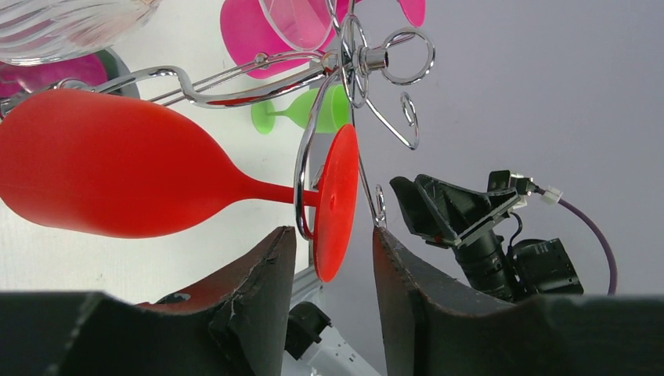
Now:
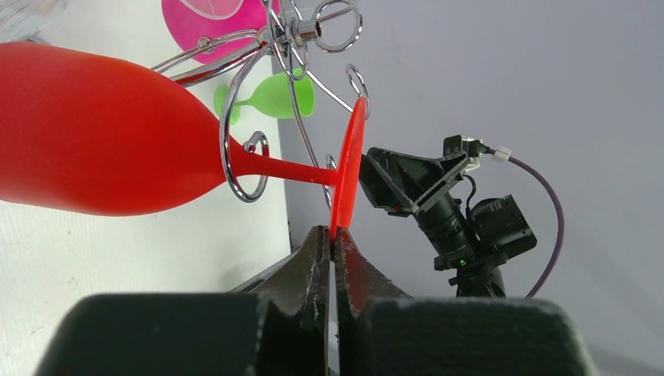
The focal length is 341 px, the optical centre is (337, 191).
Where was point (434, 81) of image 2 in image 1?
[471, 107]
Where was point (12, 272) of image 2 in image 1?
[47, 265]
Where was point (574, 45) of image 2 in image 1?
[622, 84]
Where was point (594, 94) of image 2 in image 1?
[640, 136]
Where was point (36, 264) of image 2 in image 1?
[69, 258]
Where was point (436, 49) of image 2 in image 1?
[476, 76]
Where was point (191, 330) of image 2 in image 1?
on the gripper
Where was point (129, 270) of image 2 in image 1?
[154, 271]
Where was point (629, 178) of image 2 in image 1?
out of view
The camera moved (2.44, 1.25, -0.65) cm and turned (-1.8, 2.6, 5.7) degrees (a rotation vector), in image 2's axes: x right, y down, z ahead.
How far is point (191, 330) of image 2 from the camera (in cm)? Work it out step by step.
Same point in image 1: it moves with the camera, so can't triangulate
Estimated depth: about 3.1 cm
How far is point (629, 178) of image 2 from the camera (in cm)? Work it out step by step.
Same point in image 1: out of view, so can't triangulate
Estimated depth: about 68.5 cm
